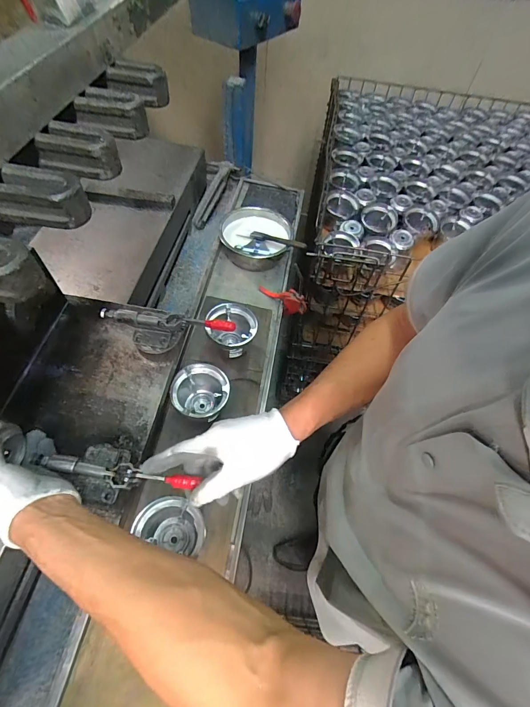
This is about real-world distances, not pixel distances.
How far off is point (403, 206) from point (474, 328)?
0.772 m

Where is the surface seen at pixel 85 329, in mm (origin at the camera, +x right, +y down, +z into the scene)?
(-282, -38, 536)

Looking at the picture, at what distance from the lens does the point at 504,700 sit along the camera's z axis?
0.481ft

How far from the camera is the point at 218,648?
9.88 inches

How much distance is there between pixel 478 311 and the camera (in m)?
0.239

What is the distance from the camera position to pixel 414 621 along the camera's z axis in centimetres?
20.5

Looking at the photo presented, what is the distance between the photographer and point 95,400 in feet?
1.565

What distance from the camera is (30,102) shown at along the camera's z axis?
0.816 ft

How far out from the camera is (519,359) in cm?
20.0

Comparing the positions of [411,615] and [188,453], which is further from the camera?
[188,453]

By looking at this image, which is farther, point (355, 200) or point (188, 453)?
point (355, 200)

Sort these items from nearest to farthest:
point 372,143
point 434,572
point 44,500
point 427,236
point 434,572 → point 44,500 → point 427,236 → point 372,143

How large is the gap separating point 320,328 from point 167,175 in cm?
59.7

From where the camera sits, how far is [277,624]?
0.278 meters

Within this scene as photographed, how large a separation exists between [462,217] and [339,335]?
17.65 inches

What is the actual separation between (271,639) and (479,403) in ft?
0.750

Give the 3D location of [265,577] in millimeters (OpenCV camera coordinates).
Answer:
(2, 749, 1137)

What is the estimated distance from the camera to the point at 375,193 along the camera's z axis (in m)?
0.903

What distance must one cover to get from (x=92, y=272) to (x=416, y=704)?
28.56 inches

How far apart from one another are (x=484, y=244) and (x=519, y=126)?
4.193 ft

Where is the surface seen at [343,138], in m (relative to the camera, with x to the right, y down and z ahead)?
(0.236, -0.645, 1.020)

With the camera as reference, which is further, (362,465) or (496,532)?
(362,465)

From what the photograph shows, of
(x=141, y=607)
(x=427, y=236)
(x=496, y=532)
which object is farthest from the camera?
(x=427, y=236)
